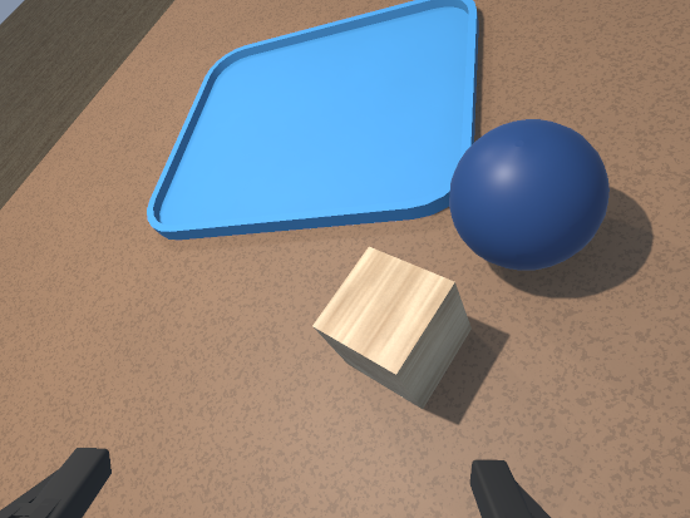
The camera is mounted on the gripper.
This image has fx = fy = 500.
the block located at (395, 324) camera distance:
20cm
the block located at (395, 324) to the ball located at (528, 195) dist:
7cm
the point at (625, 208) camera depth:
24cm
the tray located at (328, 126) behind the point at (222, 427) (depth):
10cm
